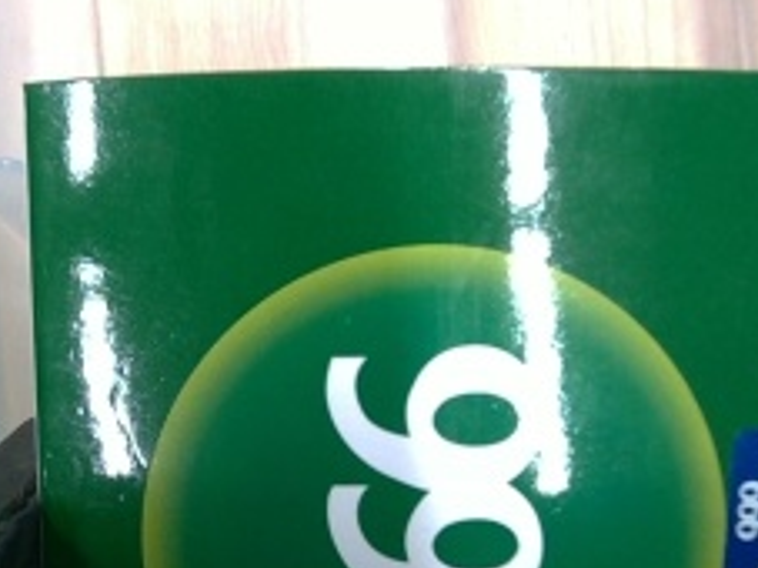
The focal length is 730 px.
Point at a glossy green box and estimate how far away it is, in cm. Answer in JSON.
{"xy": [432, 295], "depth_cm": 6.7}
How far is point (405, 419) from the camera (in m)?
0.068
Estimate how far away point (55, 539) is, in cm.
7.2
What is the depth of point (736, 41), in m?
0.197
